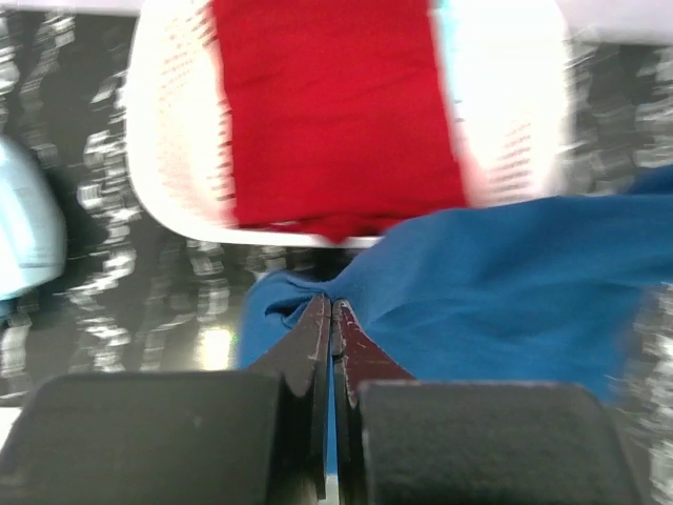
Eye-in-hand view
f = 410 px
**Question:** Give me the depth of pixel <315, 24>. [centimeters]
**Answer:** ~36.2 centimeters

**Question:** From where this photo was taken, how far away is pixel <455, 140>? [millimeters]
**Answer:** ~389 millimeters

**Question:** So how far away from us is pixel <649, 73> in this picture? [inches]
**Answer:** ~18.1 inches

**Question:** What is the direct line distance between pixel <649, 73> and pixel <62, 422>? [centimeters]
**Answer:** ~61.0 centimeters

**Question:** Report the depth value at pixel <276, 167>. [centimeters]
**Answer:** ~37.5 centimeters

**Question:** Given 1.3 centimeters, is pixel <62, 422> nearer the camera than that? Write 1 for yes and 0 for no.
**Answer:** 0

